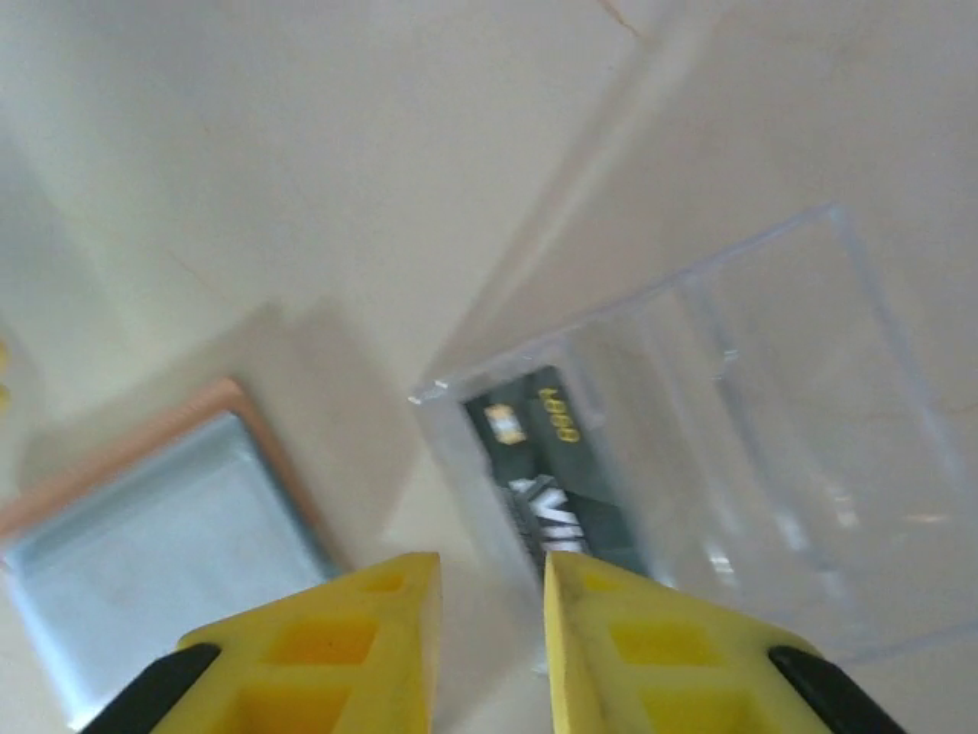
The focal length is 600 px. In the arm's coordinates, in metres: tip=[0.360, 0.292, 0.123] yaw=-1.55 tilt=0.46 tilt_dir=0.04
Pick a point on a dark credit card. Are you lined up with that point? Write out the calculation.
Dark credit card: at (550, 474)
Going straight down, the gripper lands at: (496, 480)
Gap right in the image ≈ 0.014 m
Gap up in the image ≈ 0.005 m
Image right, in the arm's axes = (cos(yaw), sin(yaw)) = (cos(-1.55), sin(-1.55)) = (0.021, -1.000)
Image up, in the arm's axes = (-sin(yaw), cos(yaw)) = (1.000, 0.021)
Move = gap right × image right + gap up × image up = 0.014 × (0.021, -1.000) + 0.005 × (1.000, 0.021) = (0.005, -0.014) m
New position = tip + move = (0.360, 0.292) + (0.005, -0.014) = (0.365, 0.278) m
Distance to move = √(0.005² + (-0.014)²) = 0.015 m
Lined up (within 0.02 m)? 0.015 < 0.02, so yes
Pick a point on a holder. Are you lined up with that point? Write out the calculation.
Holder: at (138, 520)
Going straight down, the gripper lands at: (496, 480)
Gap right in the image ≈ -0.116 m
Gap up in the image ≈ -0.017 m
Image right, in the arm's axes = (cos(yaw), sin(yaw)) = (cos(-1.55), sin(-1.55)) = (0.021, -1.000)
Image up, in the arm's axes = (-sin(yaw), cos(yaw)) = (1.000, 0.021)
Move = gap right × image right + gap up × image up = -0.116 × (0.021, -1.000) + (-0.017) × (1.000, 0.021) = (-0.019, 0.116) m
New position = tip + move = (0.360, 0.292) + (-0.019, 0.116) = (0.341, 0.408) m
Distance to move = √((-0.019)² + 0.116²) = 0.118 m
Lined up (within 0.02 m)? 0.118 ≥ 0.02, so no
